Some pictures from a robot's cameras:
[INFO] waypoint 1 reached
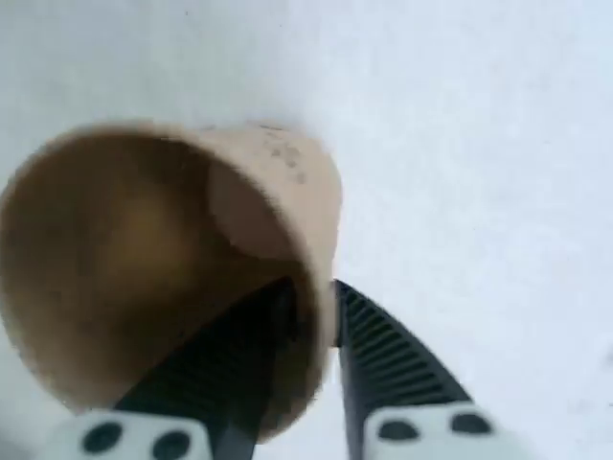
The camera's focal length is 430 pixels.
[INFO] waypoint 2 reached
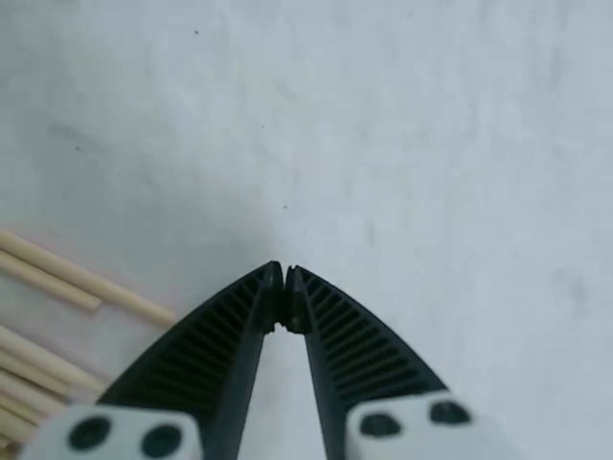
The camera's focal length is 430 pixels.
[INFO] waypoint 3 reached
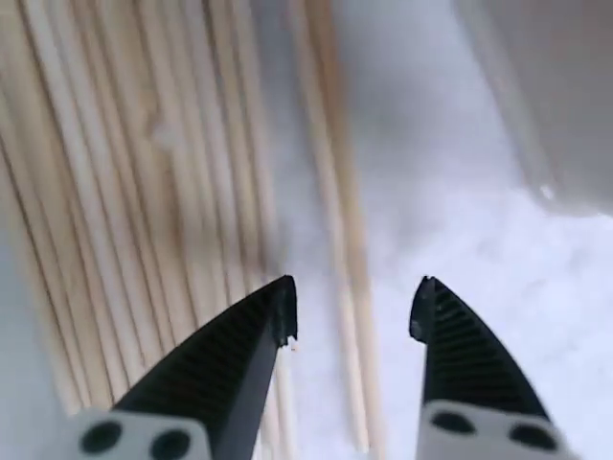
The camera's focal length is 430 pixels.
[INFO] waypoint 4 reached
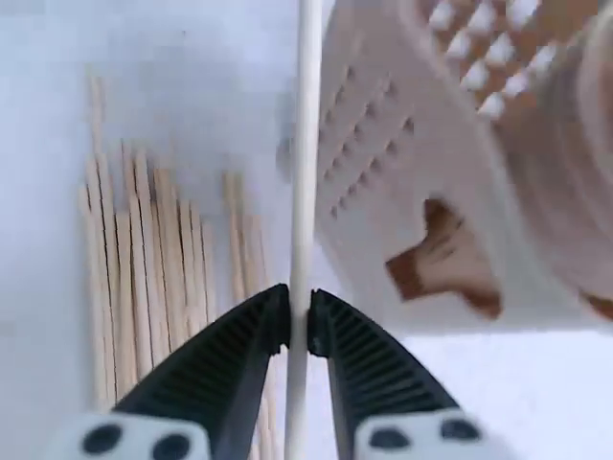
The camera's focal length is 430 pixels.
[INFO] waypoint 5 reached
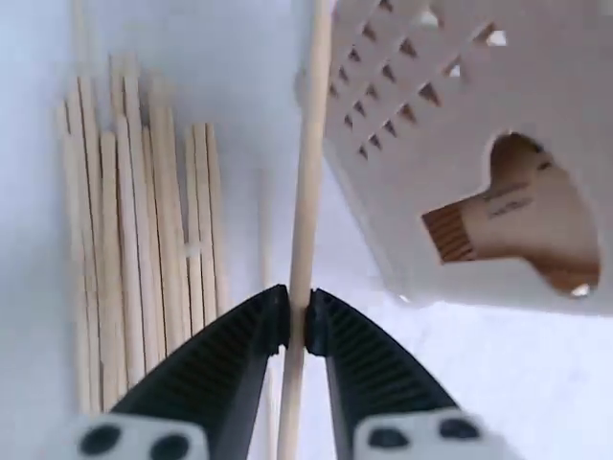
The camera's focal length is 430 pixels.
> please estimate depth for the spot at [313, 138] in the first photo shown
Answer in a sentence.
Measured from the camera, the spot at [313, 138] in the first photo shown is 16.4 cm away.
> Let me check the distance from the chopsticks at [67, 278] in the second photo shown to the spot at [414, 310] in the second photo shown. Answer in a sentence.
The direct distance between the chopsticks at [67, 278] in the second photo shown and the spot at [414, 310] in the second photo shown works out to 11.4 cm.
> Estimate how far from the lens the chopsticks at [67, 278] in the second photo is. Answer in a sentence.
The image puts the chopsticks at [67, 278] in the second photo at a depth of 13.8 cm.
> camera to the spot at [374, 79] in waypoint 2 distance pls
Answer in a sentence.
As far as I can tell, the spot at [374, 79] in waypoint 2 is 14.2 cm from the camera.
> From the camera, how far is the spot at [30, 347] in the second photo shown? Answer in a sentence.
The spot at [30, 347] in the second photo shown sits 13.8 cm from the camera.
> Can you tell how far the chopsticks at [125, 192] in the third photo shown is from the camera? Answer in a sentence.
Seen from the camera, the chopsticks at [125, 192] in the third photo shown lies at a depth of 13.0 cm.
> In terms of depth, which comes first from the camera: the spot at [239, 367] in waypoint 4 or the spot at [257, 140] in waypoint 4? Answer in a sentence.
Of the spot at [257, 140] in waypoint 4 and the spot at [239, 367] in waypoint 4, the one nearer the lens is the spot at [239, 367] in waypoint 4.
